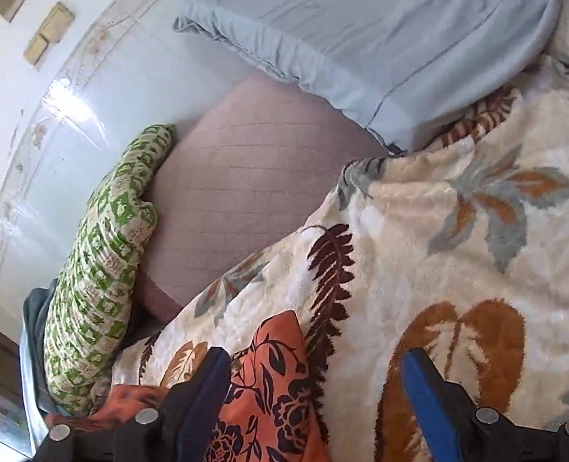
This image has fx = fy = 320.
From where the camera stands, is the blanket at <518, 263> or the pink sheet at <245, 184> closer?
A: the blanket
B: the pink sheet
A
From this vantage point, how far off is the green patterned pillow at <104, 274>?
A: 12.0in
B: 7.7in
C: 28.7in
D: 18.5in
D
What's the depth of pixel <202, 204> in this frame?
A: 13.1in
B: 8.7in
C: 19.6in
C
